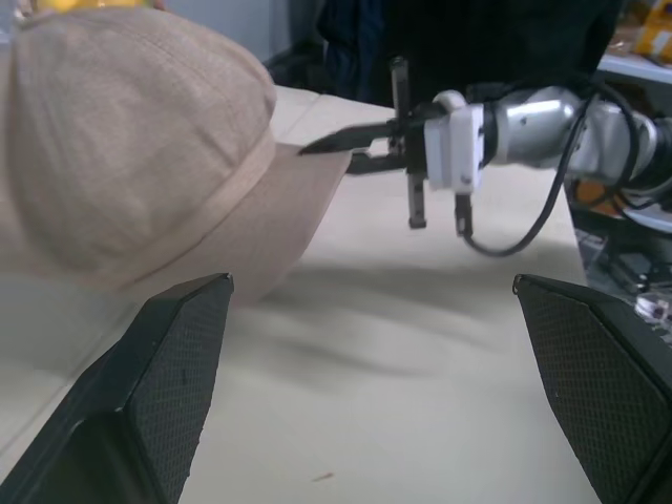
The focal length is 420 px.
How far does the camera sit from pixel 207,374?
0.084 metres.
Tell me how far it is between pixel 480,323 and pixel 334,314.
0.128 metres.
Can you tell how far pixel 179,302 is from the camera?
0.074 metres.
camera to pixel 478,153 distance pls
0.253 metres.
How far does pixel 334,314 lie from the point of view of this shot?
0.354 metres.
